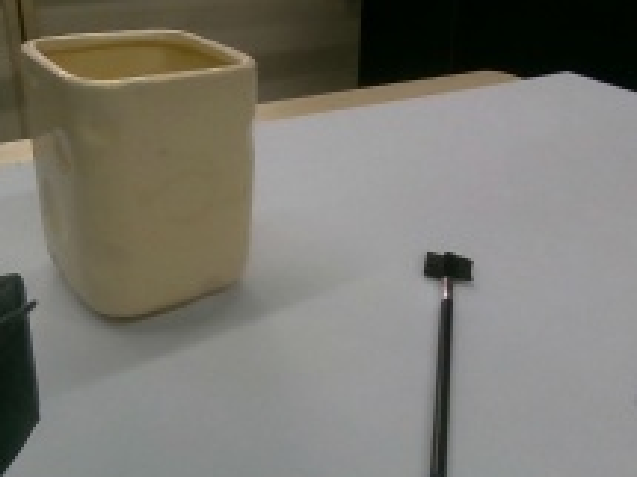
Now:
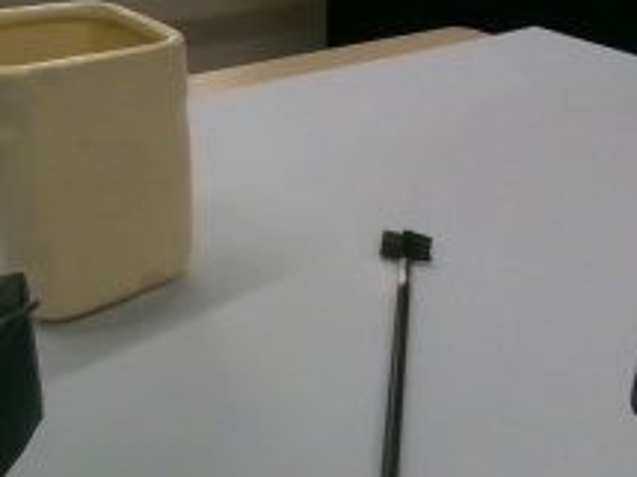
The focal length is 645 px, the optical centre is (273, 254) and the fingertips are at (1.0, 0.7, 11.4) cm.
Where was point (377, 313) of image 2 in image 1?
[422, 325]
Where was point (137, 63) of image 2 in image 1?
[216, 82]
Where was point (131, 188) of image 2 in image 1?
[201, 197]
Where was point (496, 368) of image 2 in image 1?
[537, 380]
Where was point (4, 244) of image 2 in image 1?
[81, 244]
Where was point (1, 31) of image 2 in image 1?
[88, 52]
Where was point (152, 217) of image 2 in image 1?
[217, 226]
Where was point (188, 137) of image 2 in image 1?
[252, 154]
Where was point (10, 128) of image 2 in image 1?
[101, 136]
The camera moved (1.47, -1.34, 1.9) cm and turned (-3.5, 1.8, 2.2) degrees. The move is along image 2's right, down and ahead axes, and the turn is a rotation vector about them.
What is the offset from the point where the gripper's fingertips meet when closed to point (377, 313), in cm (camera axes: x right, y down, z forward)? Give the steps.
Same point in image 1: (422, 325)
Lens distortion: small
Corrected for the turn = (422, 325) rotated by (3.5, -1.8, -2.2) degrees = (402, 280)
Disparity in y = 280 - 313 = -33 px
Pixels from centre = 280 - 254 = 26 px
Depth = (focal length * move down - pixels from centre * move ahead) / disparity = (645 * (-1.34) - 26 * 1.9) / (-33) = (-864.3 - 49.4) / (-33) = -913.7 / (-33) = 27.7 cm
Right of the camera = (x - centre x) * depth / focal length = (377 - 273) * 27.7 / 645 = 4.5 cm
Down from the camera = (y - centre y) * depth / focal length = (313 - 254) * 27.7 / 645 = 2.5 cm
Offset = (right, down, depth) - fingertips = (4.5, 2.5, 27.7) - (1.0, 0.7, 11.4) = (3.5, 1.8, 16.3) cm
Is that point where the fingertips would close? no
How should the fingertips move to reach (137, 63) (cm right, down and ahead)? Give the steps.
Same point in image 1: (216, 82)
Lens distortion: small
Corrected for the turn = (216, 82) rotated by (3.5, -1.8, -2.2) degrees = (187, 41)
Disparity in x = 187 - 137 = 50 px
Pixels from centre = 187 - 273 = -86 px
Depth = (focal length * move right - pixels from centre * move ahead) / disparity = (645 * 1.47 - (-86) * 1.9) / 50 = (948.15 - (-163.4)) / 50 = 1111.55 / 50 = 22.2 cm
Right of the camera = (x - centre x) * depth / focal length = (137 - 273) * 22.2 / 645 = -4.7 cm
Down from the camera = (y - centre y) * depth / focal length = (63 - 254) * 22.2 / 645 = -6.6 cm
Offset = (right, down, depth) - fingertips = (-4.7, -6.6, 22.2) - (1.0, 0.7, 11.4) = (-5.7, -7.3, 10.8) cm
Is that point where the fingertips would close? no
